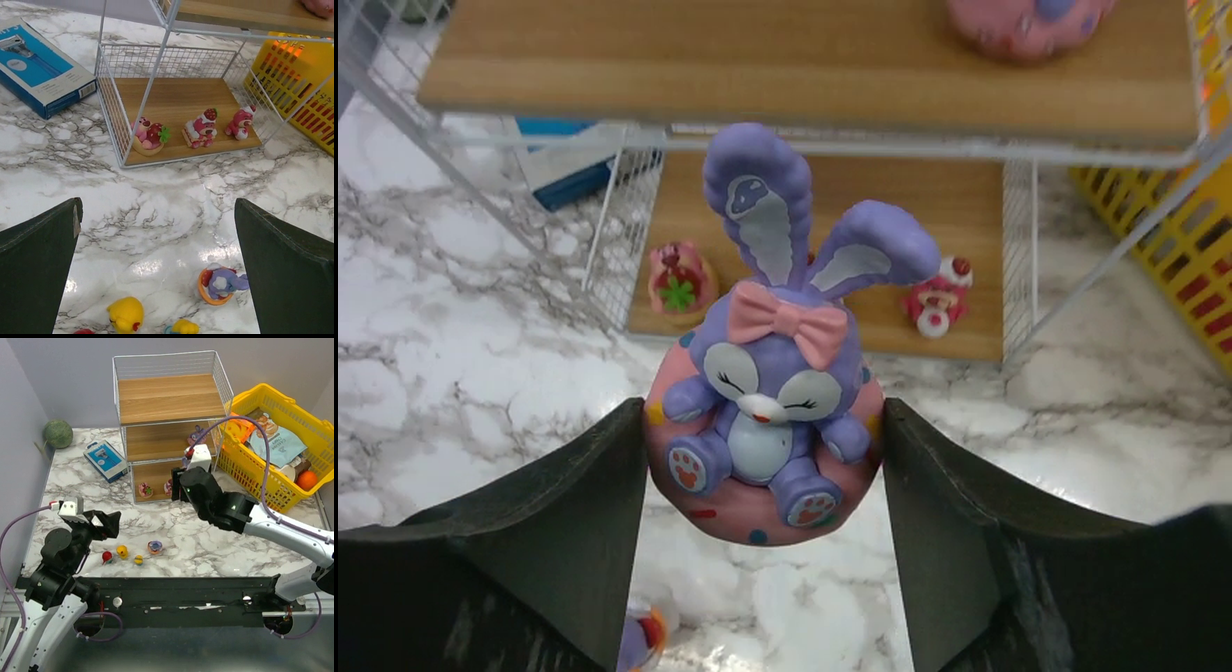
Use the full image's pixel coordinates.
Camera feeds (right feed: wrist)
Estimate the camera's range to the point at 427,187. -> 0.514 meters, roughly.
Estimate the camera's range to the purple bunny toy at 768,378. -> 0.118 meters, roughly.
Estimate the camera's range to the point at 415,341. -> 0.464 meters, roughly.
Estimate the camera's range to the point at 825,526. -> 0.136 meters, roughly.
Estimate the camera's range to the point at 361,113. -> 0.551 meters, roughly.
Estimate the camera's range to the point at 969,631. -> 0.076 meters, roughly.
